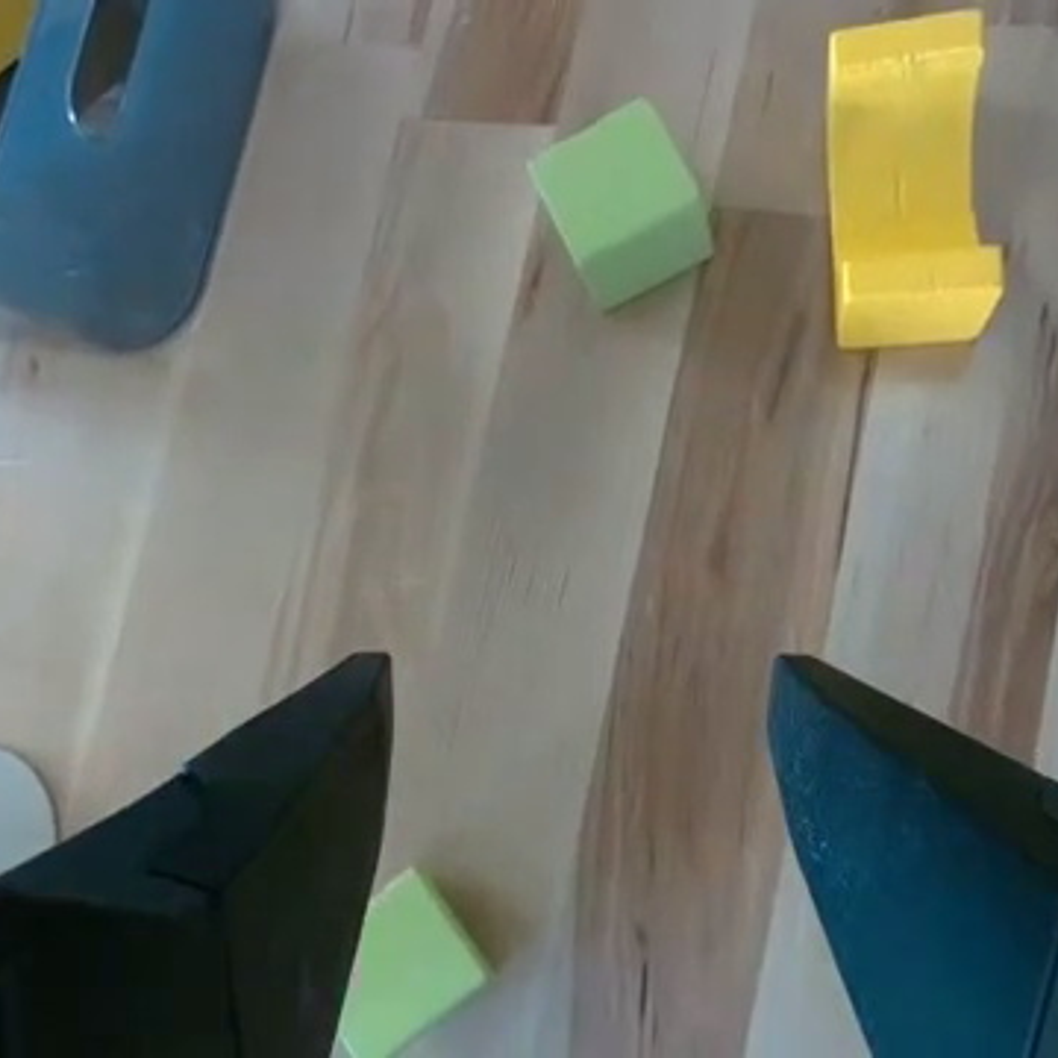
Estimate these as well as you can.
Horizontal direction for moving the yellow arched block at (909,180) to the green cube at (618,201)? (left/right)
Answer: left
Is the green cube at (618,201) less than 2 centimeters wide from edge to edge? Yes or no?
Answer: No.
